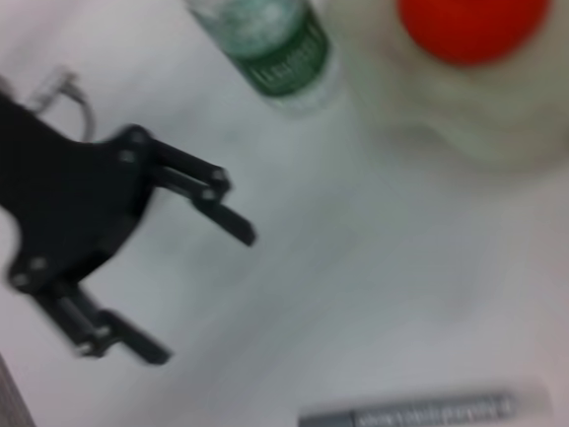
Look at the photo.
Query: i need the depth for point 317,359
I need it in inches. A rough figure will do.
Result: Estimated at 14 inches.
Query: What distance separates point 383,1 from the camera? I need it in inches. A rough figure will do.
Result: 15 inches or so.
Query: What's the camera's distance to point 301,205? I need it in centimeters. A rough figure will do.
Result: 38 centimeters from the camera.
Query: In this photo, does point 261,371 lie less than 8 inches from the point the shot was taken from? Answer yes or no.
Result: no
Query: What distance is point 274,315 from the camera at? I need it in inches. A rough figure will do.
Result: 14 inches or so.
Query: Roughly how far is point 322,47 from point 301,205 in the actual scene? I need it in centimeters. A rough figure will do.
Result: It comes to 10 centimeters.
